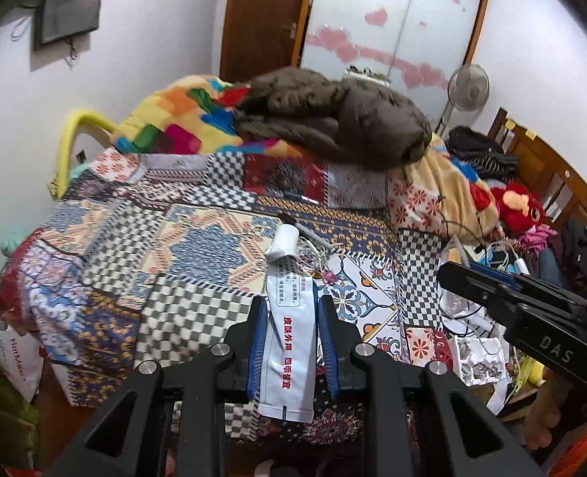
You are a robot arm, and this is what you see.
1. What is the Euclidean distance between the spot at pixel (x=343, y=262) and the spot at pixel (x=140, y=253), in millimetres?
about 361 mm
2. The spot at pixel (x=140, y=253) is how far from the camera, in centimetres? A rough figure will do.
about 37 cm
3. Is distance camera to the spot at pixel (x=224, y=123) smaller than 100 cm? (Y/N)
Y
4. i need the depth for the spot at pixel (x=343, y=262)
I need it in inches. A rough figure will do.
about 17 in
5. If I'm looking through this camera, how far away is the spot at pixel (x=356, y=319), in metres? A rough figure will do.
about 0.35 m
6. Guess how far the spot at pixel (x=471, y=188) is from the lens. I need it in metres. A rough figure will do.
about 0.64 m
